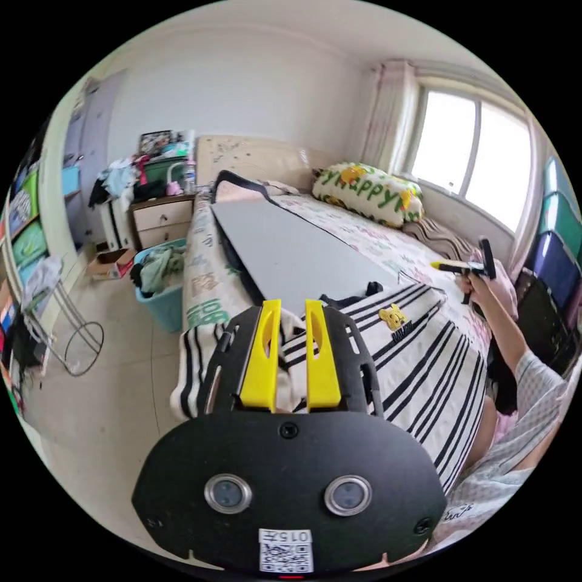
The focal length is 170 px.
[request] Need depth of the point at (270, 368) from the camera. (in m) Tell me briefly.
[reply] That's 0.073 metres.
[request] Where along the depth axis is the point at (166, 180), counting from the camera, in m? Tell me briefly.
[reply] Looks like 0.993 metres.
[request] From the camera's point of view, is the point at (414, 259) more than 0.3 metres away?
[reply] yes
